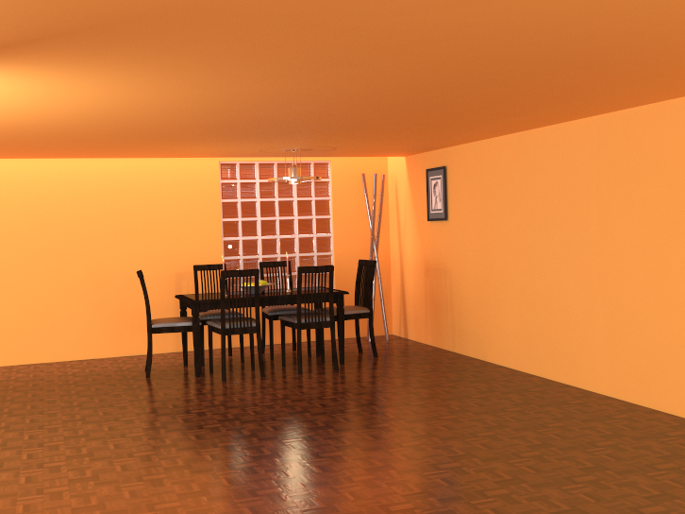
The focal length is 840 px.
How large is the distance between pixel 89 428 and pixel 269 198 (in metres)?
3.54

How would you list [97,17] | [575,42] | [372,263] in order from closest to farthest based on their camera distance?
[97,17] < [575,42] < [372,263]

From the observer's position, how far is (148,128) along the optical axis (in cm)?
499

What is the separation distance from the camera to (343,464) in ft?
12.6

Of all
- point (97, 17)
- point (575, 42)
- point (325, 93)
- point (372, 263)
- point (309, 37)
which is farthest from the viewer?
point (372, 263)

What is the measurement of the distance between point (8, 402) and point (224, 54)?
3.54 m

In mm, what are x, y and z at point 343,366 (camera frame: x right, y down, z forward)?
(11, 851, 6527)

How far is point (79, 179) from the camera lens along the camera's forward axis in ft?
23.8

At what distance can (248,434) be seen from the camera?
4.47 meters

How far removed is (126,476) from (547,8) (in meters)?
2.67

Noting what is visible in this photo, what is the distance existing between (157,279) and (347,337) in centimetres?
191

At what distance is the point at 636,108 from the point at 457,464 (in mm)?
2341

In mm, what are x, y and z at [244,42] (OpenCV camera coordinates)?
(-323, -709, 2767)

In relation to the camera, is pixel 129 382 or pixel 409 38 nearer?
pixel 409 38

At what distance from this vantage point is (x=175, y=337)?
756 centimetres

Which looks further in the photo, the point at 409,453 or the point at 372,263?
the point at 372,263

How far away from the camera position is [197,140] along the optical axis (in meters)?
5.77

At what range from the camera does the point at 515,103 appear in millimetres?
4462

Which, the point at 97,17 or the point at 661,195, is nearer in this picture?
the point at 97,17

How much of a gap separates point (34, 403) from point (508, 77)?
12.2 feet

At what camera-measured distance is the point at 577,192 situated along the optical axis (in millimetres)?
5330

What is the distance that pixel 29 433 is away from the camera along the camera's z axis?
15.3ft

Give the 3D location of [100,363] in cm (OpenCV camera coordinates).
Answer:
(-205, 90, 706)
